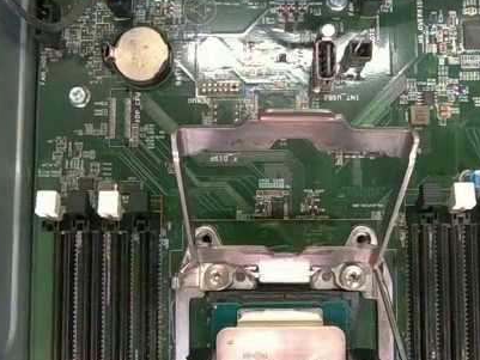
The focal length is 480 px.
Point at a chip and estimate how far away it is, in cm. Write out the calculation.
Location: (477, 30)
Edges: (478, 19), (478, 50)
Span in the image = 50 - 19 = 31 px
True span ≈ 1.2 cm
Depth = focal length · true span / span in the image = 480 · 1.2 / 31 = 18.6 cm
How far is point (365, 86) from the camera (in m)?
0.172
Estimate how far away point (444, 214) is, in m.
0.162
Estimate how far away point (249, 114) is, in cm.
17.2
